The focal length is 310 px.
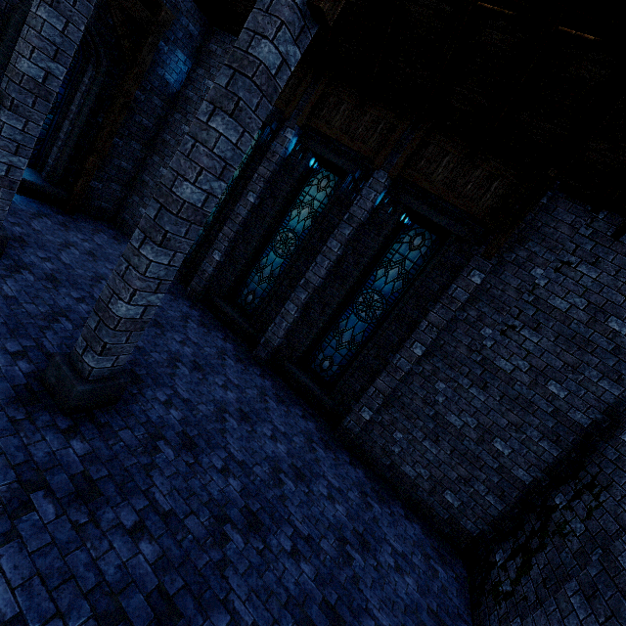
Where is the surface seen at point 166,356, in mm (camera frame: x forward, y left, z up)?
(6379, 2980, -887)

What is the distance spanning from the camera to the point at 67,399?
3.97 m

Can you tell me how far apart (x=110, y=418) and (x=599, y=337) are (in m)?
8.36

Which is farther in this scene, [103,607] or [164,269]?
[164,269]

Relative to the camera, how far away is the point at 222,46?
943cm

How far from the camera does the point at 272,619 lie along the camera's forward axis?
3.47 metres

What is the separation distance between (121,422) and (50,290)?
3.36 meters

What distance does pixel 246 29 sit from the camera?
128 inches

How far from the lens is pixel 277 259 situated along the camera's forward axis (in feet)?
29.5

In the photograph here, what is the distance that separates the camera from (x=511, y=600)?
4883mm

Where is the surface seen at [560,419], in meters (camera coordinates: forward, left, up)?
(6.01, -4.76, -2.04)

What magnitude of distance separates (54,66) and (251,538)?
25.1 ft

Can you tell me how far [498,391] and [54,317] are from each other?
849 cm

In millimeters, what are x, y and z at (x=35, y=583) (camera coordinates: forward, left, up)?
(2643, 2341, -2283)

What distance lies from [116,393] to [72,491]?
1.37 m

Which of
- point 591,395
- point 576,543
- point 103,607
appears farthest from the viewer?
point 591,395

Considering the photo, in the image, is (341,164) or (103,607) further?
(341,164)

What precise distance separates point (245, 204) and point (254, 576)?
8133mm

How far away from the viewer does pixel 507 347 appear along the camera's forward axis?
6.38 m

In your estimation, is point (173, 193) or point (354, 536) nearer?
point (173, 193)

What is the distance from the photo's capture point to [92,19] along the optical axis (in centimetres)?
761

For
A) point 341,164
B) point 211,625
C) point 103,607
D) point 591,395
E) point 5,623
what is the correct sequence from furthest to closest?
point 341,164
point 591,395
point 211,625
point 103,607
point 5,623

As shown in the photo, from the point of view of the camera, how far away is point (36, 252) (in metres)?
6.76
